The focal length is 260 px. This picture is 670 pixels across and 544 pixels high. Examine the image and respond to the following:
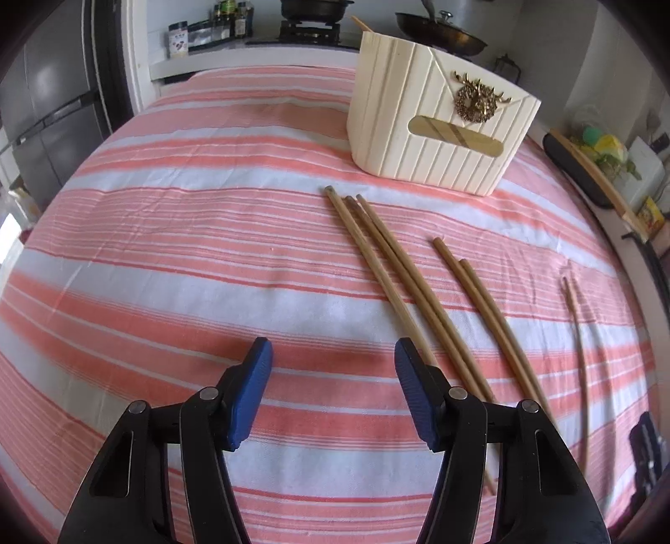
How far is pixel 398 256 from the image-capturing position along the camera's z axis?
160 millimetres

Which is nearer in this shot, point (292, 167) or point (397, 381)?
point (397, 381)

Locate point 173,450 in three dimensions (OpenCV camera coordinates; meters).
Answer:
(-0.077, 0.083, 0.086)

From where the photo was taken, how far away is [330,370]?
12.2 cm

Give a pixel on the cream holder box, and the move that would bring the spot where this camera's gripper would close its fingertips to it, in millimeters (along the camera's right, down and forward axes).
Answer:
(436, 126), offset (83, -156, 39)

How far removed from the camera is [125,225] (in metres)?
0.152

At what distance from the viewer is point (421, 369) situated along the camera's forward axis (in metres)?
0.087

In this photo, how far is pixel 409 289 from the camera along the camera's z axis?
0.493 feet

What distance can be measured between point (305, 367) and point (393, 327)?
0.052 m

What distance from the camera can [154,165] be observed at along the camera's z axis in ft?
0.632

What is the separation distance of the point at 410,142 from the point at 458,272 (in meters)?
0.112

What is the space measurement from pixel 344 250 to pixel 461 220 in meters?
0.113

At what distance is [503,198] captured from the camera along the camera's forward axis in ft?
0.775

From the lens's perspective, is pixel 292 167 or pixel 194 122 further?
pixel 194 122

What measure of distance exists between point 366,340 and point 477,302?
0.268ft

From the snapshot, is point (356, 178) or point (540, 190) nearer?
point (356, 178)

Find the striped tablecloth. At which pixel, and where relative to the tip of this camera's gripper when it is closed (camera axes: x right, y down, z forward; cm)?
(168, 234), offset (-11.4, -6.4, 2.1)

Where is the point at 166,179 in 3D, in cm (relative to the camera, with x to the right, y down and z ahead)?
(-14.7, -8.6, 18.2)

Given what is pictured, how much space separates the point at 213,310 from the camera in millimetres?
130
